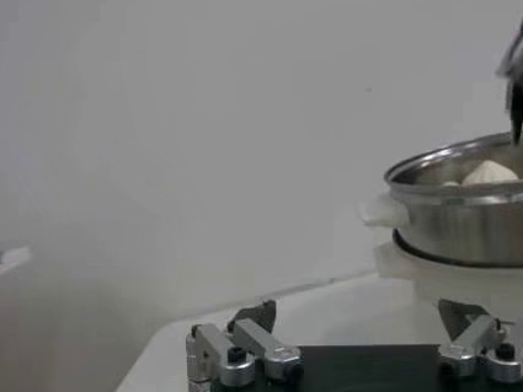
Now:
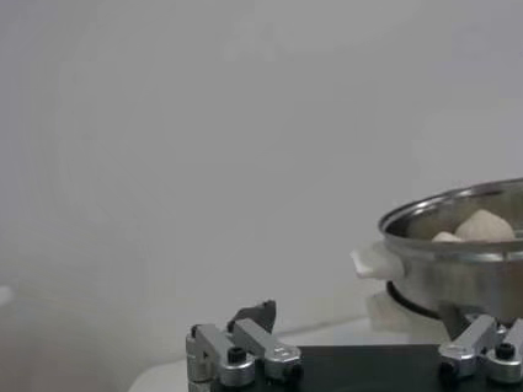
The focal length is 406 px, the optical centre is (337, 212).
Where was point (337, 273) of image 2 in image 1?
[345, 230]
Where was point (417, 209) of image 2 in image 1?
[424, 162]
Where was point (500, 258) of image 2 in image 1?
[504, 200]
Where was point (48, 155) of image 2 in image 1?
[56, 118]
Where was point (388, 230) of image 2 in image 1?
[394, 180]
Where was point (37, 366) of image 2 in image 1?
[61, 323]
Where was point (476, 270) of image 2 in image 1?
[481, 212]
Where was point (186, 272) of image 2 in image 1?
[197, 231]
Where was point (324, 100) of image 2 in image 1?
[328, 55]
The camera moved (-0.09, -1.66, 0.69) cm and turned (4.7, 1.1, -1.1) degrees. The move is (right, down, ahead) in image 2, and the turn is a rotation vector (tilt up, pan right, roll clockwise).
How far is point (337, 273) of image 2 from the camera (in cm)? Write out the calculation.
In image 1: (345, 230)
Lens distortion: small
Without the rotation = (345, 230) rotated by (-4.7, -1.1, 1.1) degrees = (337, 264)
Shift in y = 264 - 273 = -9 px, too small to triangulate
Estimated depth ≈ 72.8 cm
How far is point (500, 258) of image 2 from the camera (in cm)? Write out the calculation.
In image 1: (504, 200)
Lens distortion: small
Without the rotation = (504, 200) rotated by (-4.7, -1.1, 1.1) degrees = (495, 236)
Shift in y = 236 - 258 = -22 px
Pixels from centre = 236 - 212 = 24 px
Depth = (focal length · move down - pixels from centre · move ahead) / shift = (406 · (-1.66) - 24 · 0.69) / (-22) = (-673.96 - 16.56) / (-22) = -690.52 / (-22) = 31.4 cm
